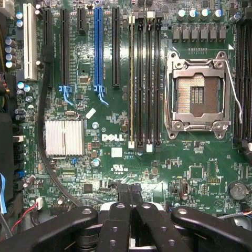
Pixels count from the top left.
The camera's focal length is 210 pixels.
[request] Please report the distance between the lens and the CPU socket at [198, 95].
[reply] 24.9 centimeters.
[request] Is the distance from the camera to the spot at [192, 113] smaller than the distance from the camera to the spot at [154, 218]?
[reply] No.
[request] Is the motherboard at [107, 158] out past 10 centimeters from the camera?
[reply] Yes.
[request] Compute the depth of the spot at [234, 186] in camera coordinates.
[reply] 24.9 centimeters.
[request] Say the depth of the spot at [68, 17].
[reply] 24.8 centimeters.
